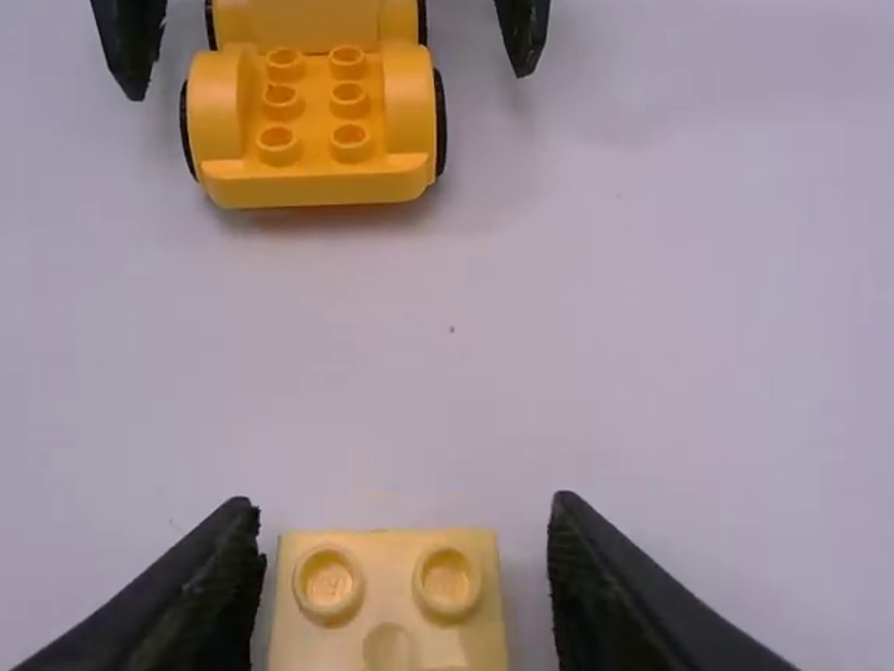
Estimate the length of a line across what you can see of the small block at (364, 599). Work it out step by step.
Physical size ≈ 3.1 cm
Edges: (275, 599), (501, 599)
Apparent size = 501 - 275 = 226 px
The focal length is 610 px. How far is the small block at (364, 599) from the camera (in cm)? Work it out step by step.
Distance = focal length * physical size / apparent size = 610 * 3.1 / 226 = 8.4 cm
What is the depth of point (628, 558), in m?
0.070
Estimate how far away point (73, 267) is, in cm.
14.3
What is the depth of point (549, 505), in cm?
11.0
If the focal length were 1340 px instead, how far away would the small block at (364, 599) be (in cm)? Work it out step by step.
Distance = focal length * physical size / apparent size = 1340 * 3.1 / 226 = 18.4 cm
